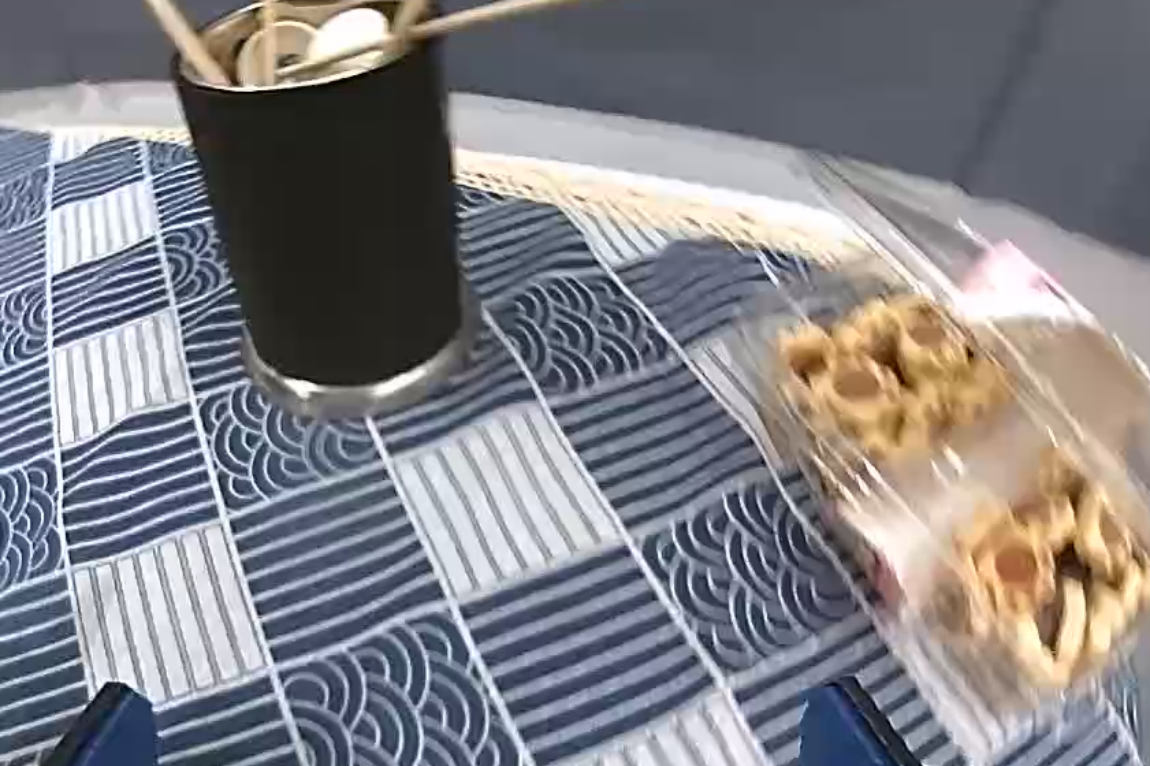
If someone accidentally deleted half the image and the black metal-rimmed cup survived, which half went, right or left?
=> right
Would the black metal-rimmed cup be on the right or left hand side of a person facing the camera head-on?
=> right
